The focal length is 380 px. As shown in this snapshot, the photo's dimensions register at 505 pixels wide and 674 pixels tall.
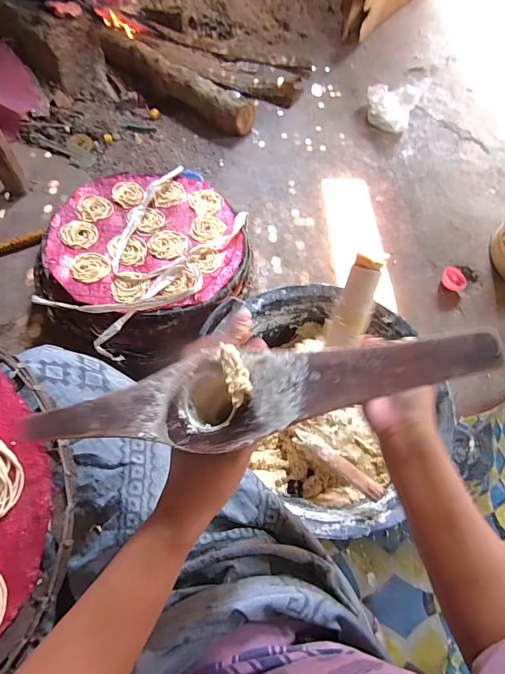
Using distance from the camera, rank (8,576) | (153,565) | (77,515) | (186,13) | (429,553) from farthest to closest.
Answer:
(186,13), (77,515), (429,553), (8,576), (153,565)

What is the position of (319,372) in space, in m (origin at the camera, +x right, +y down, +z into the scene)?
(0.039, 0.021, 0.222)

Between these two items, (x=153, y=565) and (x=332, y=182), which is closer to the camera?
(x=153, y=565)

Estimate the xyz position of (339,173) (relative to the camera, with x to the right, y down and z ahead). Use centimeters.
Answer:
(24.3, -45.7, 108.3)

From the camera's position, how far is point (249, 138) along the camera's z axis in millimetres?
1147

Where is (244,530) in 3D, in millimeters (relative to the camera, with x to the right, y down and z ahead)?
(-10, 217, 419)

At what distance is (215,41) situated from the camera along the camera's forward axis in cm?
132.6

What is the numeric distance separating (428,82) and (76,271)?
51.49 inches

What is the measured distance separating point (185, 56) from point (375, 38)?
0.679 meters

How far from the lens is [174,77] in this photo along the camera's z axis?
3.618 ft

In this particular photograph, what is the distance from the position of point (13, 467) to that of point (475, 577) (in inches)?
16.57

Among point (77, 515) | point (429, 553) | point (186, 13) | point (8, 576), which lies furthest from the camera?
point (186, 13)

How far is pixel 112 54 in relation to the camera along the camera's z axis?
1.155 m

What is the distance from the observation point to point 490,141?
120.2 centimetres

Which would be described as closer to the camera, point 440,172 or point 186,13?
point 440,172

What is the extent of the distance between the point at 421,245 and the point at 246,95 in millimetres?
722

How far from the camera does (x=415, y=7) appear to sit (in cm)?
147.4

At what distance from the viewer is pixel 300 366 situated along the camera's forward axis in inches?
8.91

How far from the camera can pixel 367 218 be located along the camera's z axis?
1.024 metres

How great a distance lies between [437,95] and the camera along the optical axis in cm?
127.5

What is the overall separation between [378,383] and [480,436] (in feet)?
2.478

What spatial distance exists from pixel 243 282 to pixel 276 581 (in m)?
0.538

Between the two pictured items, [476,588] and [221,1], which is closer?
[476,588]
